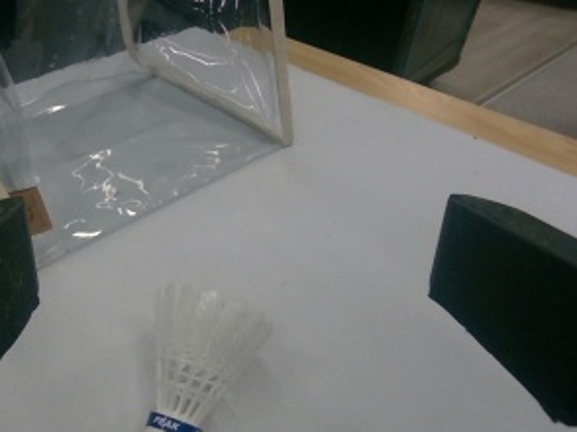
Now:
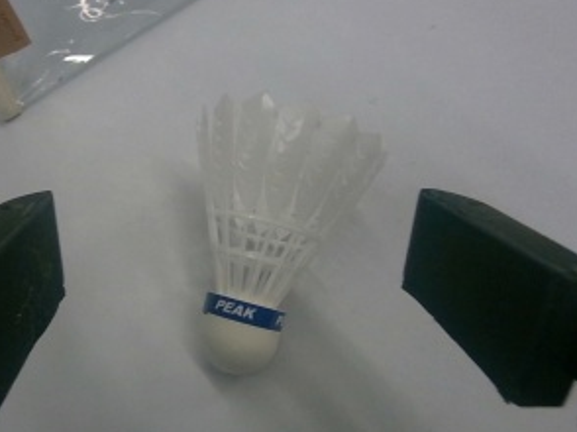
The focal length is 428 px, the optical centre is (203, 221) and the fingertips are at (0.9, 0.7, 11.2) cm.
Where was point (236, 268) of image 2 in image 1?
[171, 395]
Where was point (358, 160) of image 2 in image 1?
[249, 327]
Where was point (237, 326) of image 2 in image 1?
out of view
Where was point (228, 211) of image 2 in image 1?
[169, 355]
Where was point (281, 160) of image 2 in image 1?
[200, 323]
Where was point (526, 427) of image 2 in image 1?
out of view
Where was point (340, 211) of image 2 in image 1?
[238, 361]
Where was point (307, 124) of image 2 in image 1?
[217, 304]
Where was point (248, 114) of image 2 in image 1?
[183, 295]
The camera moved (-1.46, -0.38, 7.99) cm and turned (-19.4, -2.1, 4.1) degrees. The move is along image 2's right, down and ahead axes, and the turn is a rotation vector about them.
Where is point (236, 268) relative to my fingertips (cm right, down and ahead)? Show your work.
Match in image 1: (171, 395)
Lens distortion: small
Corrected for the turn = (171, 395) rotated by (19.4, 2.1, -4.1) degrees = (195, 242)
Shift in x = 195 - 236 = -41 px
Pixels from centre = 195 - 203 = -8 px
Depth = (focal length × move right - pixels from centre × move ahead) / shift = (428 × (-1.46) - (-8) × 7.99) / (-41) = (-624.88 - (-63.92)) / (-41) = -560.96 / (-41) = 13.7 cm
Right of the camera = (x - centre x) × depth / focal length = (236 - 203) × 13.7 / 428 = 1.1 cm
Down from the camera = (y - centre y) × depth / focal length = (268 - 221) × 13.7 / 428 = 1.5 cm
Offset = (right, down, depth) - fingertips = (1.1, 1.5, 13.7) - (0.9, 0.7, 11.2) = (0.2, 0.8, 2.5) cm
Between the fingers? no
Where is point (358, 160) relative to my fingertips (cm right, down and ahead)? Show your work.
Match in image 1: (249, 327)
Lens distortion: small
Corrected for the turn = (249, 327) rotated by (19.4, 2.1, -4.1) degrees = (266, 176)
Shift in x = 266 - 358 = -92 px
Pixels from centre = 266 - 203 = 63 px
Depth = (focal length × move right - pixels from centre × move ahead) / shift = (428 × (-1.46) - 63 × 7.99) / (-92) = (-624.88 - 503.37) / (-92) = -1128.25 / (-92) = 12.3 cm
Right of the camera = (x - centre x) × depth / focal length = (358 - 203) × 12.3 / 428 = 4.5 cm
Down from the camera = (y - centre y) × depth / focal length = (160 - 221) × 12.3 / 428 = -1.8 cm
Offset = (right, down, depth) - fingertips = (4.5, -1.8, 12.3) - (0.9, 0.7, 11.2) = (3.6, -2.5, 1.1) cm
Between the fingers? no
